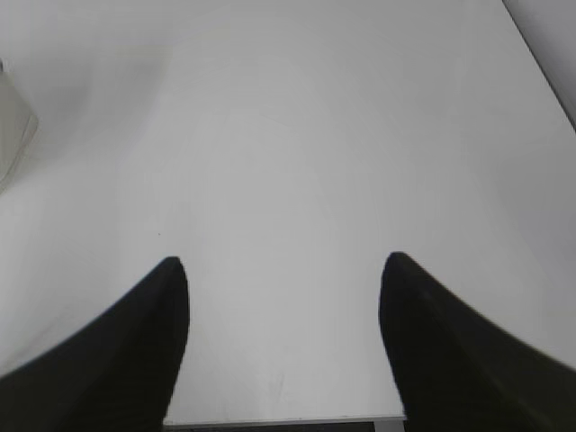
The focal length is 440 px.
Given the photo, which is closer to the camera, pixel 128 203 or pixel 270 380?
pixel 270 380

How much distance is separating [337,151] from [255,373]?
0.223 meters

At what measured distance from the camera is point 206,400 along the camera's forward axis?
31.1 centimetres

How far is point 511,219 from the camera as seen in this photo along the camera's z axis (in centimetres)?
37.9

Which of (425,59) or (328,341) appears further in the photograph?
(425,59)

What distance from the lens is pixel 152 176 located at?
0.432 metres

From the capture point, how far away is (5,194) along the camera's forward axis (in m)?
0.428

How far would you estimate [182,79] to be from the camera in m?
0.518

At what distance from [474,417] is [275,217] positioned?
13.11 inches

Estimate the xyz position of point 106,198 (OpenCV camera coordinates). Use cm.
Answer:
(-17.3, -0.1, 41.9)

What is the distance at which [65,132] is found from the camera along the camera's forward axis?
473 millimetres

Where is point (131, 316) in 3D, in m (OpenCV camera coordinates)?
(-0.031, 0.023, 0.088)

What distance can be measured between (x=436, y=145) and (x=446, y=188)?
2.10 inches

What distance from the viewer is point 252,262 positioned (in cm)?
37.2

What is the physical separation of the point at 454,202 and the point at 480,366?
34.5 centimetres

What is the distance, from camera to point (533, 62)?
1.622 feet

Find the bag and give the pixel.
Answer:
(13, 145)
